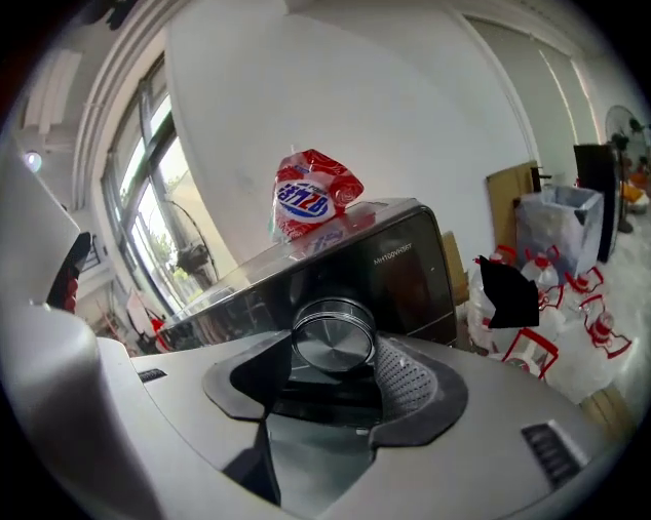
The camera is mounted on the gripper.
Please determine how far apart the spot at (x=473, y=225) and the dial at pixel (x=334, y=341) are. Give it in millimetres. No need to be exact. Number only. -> 1131
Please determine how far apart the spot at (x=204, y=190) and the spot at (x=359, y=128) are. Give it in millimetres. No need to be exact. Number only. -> 1065
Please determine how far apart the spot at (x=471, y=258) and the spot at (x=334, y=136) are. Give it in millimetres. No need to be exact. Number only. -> 1130
